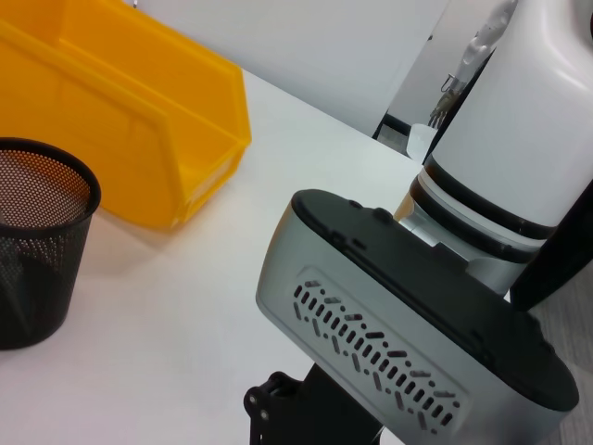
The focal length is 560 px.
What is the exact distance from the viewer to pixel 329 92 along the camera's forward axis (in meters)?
0.83

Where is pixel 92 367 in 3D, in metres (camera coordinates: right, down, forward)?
(-0.126, 0.091, 0.362)

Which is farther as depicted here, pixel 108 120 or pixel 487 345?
pixel 108 120

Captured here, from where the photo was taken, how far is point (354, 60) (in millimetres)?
800

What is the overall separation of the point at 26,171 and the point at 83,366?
0.419ft

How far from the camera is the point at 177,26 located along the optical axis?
2.724 feet

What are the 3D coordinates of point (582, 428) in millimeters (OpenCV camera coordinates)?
(880, 615, 1714)

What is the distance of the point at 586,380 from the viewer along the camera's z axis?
192.6cm

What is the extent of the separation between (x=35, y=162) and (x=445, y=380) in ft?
1.01

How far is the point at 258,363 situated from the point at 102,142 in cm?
20.5

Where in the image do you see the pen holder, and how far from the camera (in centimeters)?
[37, 240], 29.8 centimeters

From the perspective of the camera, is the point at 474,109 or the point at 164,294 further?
the point at 164,294

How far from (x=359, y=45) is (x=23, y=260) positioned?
0.60 m

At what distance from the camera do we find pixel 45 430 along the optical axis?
1.053 ft

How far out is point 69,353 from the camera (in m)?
0.36

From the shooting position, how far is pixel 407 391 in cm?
12.9

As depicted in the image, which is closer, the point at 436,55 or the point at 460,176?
the point at 460,176

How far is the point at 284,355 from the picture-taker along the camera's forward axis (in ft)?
1.42
